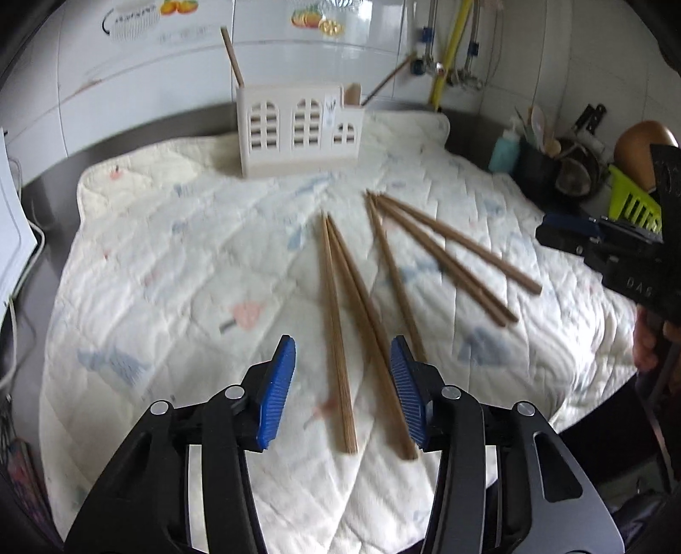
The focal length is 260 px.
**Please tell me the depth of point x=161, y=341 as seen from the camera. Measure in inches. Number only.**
6.2

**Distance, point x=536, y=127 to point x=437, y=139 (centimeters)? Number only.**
26.1

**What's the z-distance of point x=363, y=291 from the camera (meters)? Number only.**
0.211

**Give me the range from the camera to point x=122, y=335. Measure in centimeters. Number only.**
15.3

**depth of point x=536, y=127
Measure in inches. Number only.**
16.3

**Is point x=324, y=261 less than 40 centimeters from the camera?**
yes

